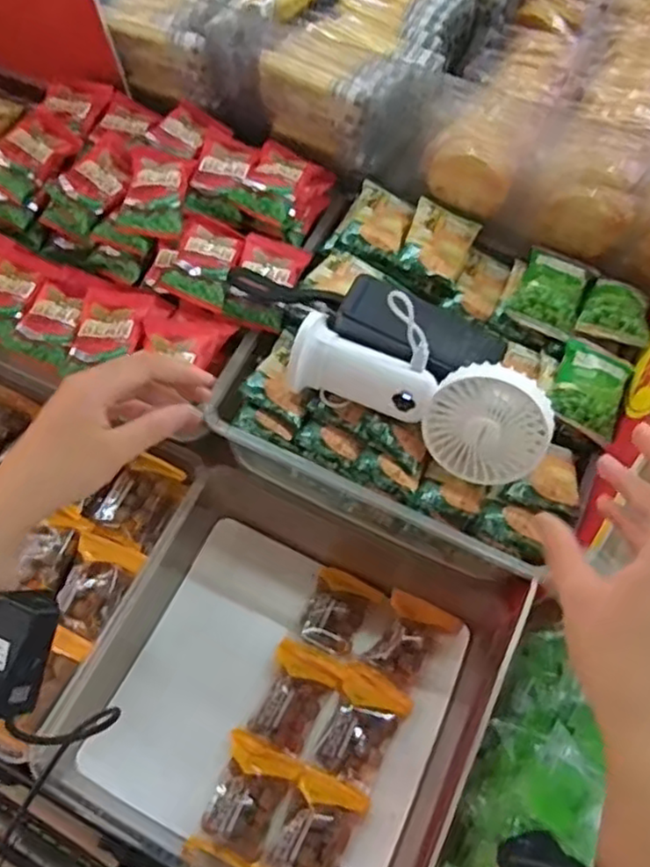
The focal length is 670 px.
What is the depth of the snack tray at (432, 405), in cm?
57.9
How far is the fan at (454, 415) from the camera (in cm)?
49.3
